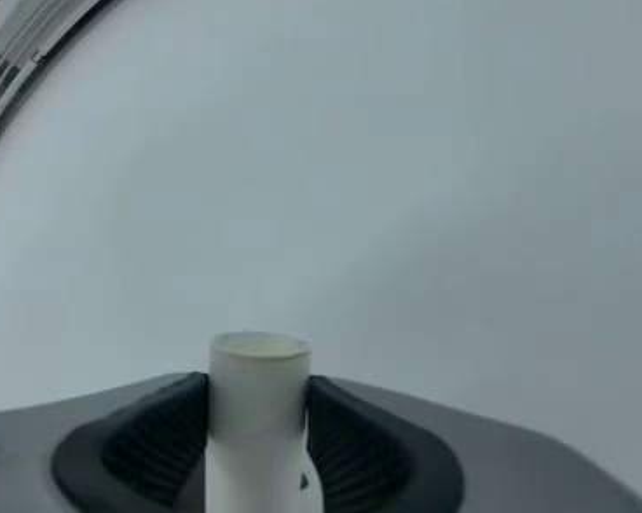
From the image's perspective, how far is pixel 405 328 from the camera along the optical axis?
19.9 cm

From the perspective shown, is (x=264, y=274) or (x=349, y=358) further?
(x=264, y=274)

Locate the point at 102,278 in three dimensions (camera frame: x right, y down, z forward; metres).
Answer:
(-0.272, 0.031, 0.259)

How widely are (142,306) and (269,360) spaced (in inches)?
8.77

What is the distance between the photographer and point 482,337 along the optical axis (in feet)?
0.617

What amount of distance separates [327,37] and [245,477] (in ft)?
1.422

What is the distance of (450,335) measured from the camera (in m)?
0.192

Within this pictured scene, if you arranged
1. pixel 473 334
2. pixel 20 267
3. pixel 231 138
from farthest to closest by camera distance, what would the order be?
1. pixel 20 267
2. pixel 231 138
3. pixel 473 334

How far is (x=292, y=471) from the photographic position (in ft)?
0.354

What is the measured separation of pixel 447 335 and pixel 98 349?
36.3 centimetres

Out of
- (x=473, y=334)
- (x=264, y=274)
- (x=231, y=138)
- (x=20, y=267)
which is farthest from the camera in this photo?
(x=20, y=267)

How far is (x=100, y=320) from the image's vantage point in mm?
245

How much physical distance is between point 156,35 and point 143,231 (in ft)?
1.645

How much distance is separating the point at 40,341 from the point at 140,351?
24.2 cm

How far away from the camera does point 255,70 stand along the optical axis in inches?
11.49

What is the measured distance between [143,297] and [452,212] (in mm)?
310

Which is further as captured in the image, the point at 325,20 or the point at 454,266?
the point at 325,20

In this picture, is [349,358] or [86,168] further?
[86,168]

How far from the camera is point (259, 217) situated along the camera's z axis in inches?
9.43

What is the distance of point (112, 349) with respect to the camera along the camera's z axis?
234 mm

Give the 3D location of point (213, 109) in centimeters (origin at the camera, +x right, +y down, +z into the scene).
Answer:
(-13.0, -19.0, 28.8)

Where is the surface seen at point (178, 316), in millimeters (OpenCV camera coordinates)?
(-137, 61, 230)

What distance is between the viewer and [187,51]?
34.2 centimetres
